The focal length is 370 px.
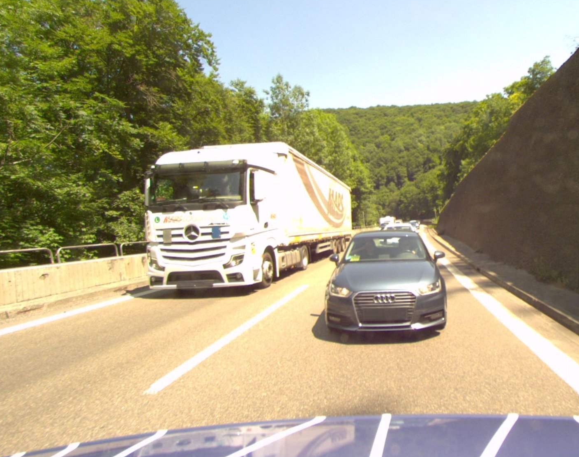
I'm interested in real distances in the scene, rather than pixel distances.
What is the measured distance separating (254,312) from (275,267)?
289 centimetres

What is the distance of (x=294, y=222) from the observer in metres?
12.3

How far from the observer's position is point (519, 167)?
10.8 m

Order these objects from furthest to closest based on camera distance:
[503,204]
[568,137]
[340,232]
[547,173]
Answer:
1. [340,232]
2. [503,204]
3. [547,173]
4. [568,137]

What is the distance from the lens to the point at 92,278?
451 inches

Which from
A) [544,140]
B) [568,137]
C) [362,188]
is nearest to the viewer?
[568,137]

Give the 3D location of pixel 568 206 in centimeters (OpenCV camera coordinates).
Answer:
(580, -46, 662)

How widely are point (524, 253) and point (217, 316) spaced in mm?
7467

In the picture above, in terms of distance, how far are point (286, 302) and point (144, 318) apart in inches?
107

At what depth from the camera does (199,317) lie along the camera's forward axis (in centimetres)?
790

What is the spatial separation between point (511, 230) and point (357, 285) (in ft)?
25.6

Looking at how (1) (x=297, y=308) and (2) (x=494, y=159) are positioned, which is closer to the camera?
(1) (x=297, y=308)

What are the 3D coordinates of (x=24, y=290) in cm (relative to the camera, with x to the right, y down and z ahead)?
(-537, 132, 977)

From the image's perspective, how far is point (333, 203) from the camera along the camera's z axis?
59.7ft

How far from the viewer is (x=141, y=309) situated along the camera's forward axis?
9265mm

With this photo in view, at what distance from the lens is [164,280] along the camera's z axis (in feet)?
31.0

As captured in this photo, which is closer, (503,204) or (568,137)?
(568,137)

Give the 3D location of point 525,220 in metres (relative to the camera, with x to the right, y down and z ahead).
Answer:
(6.50, -0.22, 9.07)

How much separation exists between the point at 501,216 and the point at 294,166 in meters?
7.30

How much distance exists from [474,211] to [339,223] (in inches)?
280

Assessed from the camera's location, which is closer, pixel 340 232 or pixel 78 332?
pixel 78 332

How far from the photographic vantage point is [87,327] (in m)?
7.86

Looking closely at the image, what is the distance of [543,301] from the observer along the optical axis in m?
5.80
